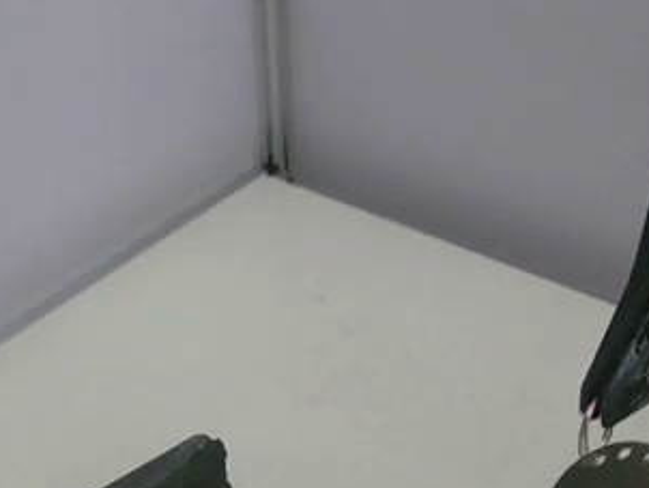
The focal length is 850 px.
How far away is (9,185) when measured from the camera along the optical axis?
2.688 ft

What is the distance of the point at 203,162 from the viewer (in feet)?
3.39

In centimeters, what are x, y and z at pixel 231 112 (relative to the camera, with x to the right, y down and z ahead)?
(-10.8, -15.3, 105.2)

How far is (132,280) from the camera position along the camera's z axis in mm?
905

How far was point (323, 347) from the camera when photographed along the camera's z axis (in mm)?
812

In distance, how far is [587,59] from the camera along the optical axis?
811 mm

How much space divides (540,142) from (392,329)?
0.26 meters

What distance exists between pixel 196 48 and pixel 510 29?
340mm

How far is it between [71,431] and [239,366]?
0.15 meters

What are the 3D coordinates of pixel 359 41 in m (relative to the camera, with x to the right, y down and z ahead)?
(0.042, -0.222, 0.975)

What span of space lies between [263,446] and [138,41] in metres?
0.43

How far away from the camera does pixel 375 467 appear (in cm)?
68.4

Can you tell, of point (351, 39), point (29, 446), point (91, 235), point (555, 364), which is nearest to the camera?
point (29, 446)

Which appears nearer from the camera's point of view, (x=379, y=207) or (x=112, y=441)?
(x=112, y=441)

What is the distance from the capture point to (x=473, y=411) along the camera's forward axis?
0.74 m

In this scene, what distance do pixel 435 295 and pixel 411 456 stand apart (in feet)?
0.74

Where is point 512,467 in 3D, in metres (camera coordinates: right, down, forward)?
(0.157, 0.187, 0.680)

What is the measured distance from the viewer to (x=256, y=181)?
3.502ft

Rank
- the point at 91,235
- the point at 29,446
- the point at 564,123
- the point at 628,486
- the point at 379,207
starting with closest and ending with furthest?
1. the point at 628,486
2. the point at 29,446
3. the point at 564,123
4. the point at 91,235
5. the point at 379,207

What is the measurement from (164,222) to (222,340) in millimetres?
227

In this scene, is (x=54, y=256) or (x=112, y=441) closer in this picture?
(x=112, y=441)

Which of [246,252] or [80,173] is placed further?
[246,252]

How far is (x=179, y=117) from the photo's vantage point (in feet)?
3.21
